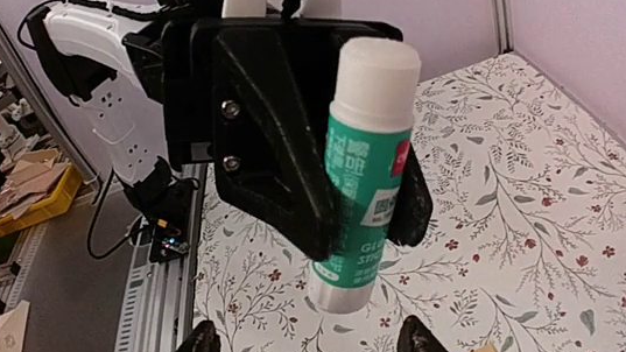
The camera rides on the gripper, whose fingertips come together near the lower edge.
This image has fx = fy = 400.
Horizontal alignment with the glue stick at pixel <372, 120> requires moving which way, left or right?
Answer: Right.
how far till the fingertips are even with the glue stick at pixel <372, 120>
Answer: 1.3 cm.
